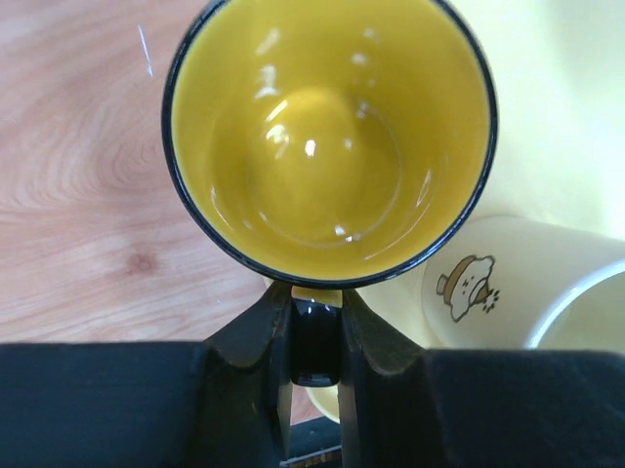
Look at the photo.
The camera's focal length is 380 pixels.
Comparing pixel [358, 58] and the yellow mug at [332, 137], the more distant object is the yellow mug at [332, 137].
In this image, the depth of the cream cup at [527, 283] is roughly 122 mm.
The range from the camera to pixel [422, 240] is 108 mm.
